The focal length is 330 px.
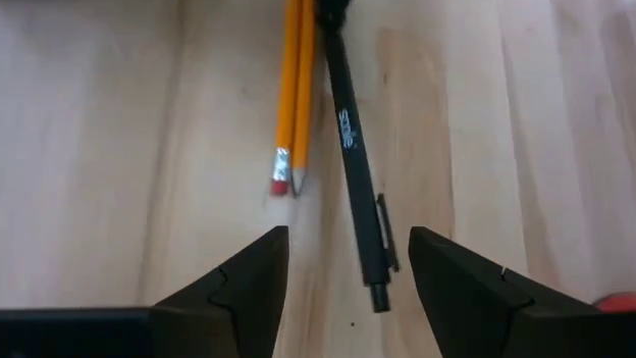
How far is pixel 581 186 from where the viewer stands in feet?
0.701

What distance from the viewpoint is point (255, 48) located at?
17.1 cm

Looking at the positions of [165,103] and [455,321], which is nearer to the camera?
[455,321]

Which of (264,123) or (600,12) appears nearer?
(264,123)

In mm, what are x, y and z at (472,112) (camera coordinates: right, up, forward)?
(95, 41, 202)

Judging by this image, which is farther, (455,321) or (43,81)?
(43,81)

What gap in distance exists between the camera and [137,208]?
139mm

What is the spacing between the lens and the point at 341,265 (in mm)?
157

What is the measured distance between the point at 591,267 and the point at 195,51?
0.259 metres

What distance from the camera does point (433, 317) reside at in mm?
88

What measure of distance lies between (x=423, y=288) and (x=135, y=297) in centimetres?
11.1

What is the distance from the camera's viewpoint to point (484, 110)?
0.674 feet

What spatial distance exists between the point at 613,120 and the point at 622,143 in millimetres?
18

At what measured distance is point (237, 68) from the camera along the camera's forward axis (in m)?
0.166

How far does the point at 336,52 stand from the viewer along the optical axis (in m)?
0.170

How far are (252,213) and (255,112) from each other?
0.164ft

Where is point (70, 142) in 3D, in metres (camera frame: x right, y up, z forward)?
(-0.104, 0.015, 0.138)

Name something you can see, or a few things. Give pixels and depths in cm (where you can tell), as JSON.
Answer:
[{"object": "thin black pen", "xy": [351, 149]}, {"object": "orange pencil", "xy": [290, 93], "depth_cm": 16.2}]
